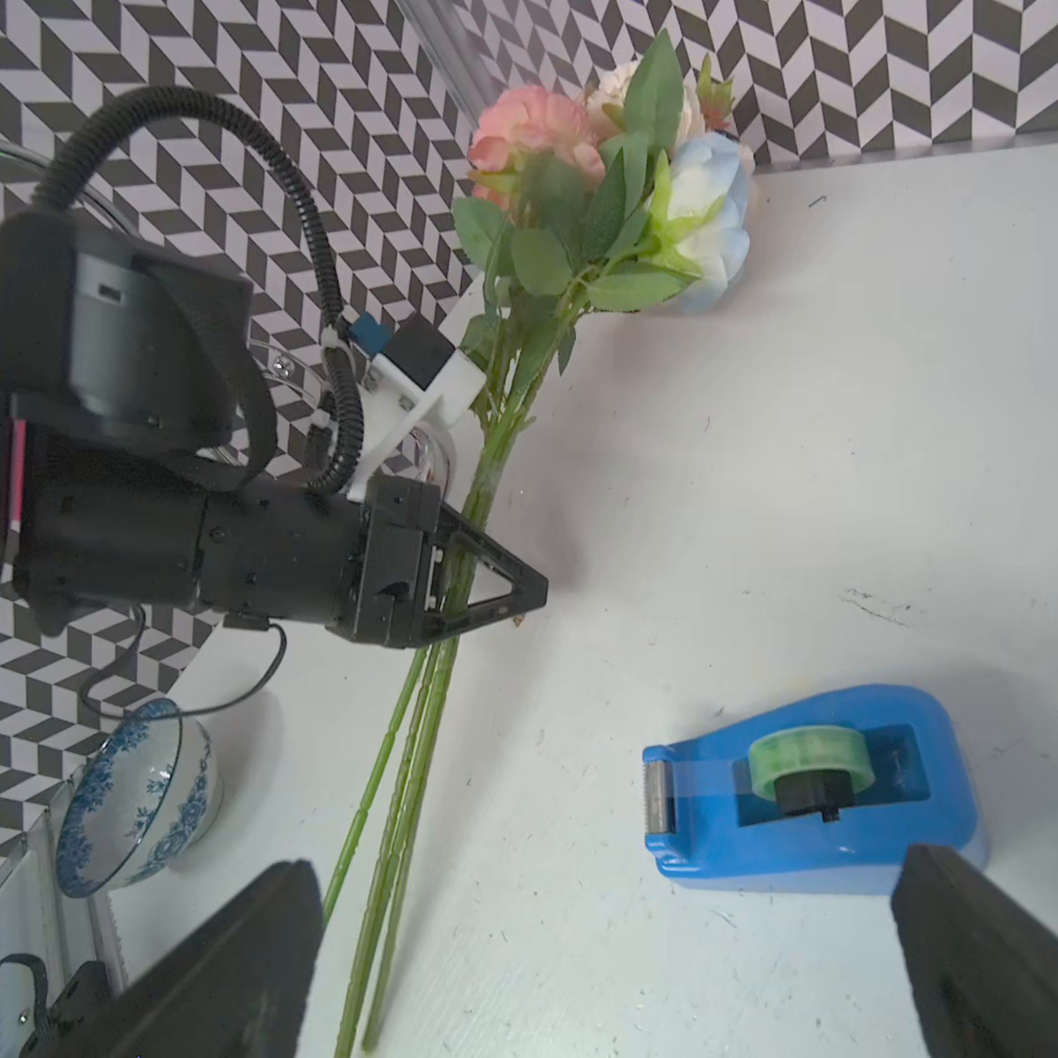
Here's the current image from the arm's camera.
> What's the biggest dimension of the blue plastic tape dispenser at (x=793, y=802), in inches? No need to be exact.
I'd say 4 inches.
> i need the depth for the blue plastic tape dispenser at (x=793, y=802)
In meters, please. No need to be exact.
0.20 meters or so.
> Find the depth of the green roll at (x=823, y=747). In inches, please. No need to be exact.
That's 8 inches.
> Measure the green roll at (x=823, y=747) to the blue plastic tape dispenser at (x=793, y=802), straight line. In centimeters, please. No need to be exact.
Around 2 centimeters, point to point.
